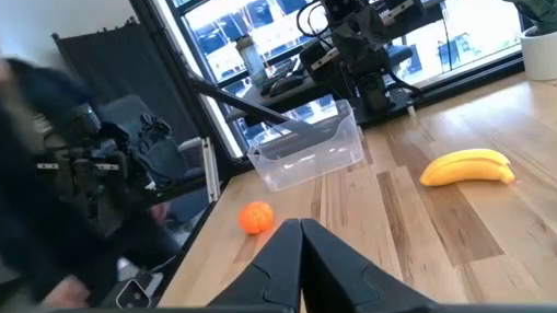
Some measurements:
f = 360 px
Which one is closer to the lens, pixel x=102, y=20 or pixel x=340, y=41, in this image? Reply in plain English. That's pixel x=340, y=41.
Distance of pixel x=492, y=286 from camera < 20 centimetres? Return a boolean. False
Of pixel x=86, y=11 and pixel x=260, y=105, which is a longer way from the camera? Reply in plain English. Pixel x=86, y=11 is further.
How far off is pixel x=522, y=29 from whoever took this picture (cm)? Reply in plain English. Roughly 65.3 centimetres from the viewpoint.
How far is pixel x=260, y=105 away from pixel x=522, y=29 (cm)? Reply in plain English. Somewhere around 49.7 centimetres.
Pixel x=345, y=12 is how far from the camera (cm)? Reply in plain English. I'd say 56.3 centimetres.
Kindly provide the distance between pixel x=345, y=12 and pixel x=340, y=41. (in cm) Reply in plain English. Around 4.7 centimetres, point to point.
